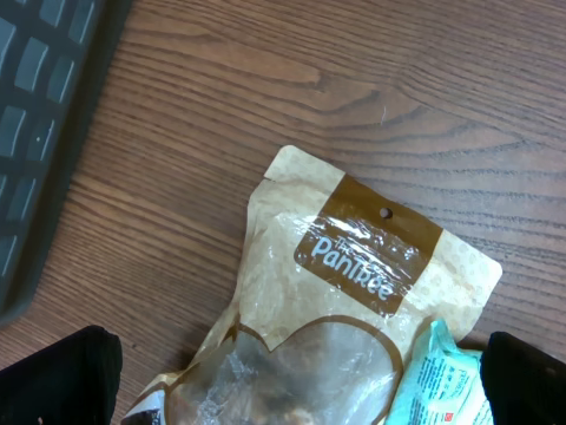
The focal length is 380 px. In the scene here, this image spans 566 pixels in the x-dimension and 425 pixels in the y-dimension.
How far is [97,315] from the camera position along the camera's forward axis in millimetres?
272

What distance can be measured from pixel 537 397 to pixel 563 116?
21.1cm

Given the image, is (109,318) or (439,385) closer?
(439,385)

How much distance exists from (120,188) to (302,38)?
0.160 metres

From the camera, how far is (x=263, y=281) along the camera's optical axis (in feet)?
0.714

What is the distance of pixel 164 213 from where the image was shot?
0.265 metres

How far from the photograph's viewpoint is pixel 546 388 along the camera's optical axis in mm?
70

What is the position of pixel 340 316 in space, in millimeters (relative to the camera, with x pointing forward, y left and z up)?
(223, -34, -61)

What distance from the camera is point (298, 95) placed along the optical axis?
0.250m

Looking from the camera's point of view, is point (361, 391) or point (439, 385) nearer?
point (439, 385)

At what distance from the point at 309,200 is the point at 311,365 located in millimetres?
96

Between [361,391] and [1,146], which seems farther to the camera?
[361,391]

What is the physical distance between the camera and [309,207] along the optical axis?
0.224 meters

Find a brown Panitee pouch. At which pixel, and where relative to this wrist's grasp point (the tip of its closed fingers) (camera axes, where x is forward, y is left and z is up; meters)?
(356, 266), offset (0.128, -0.041, 0.003)

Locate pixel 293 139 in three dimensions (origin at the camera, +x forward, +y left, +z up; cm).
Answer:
(25.0, -0.7, 4.7)

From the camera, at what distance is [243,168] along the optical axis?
10.06 inches

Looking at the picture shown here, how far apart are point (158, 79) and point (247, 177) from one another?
0.094 meters

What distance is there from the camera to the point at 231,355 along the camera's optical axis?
21.0cm
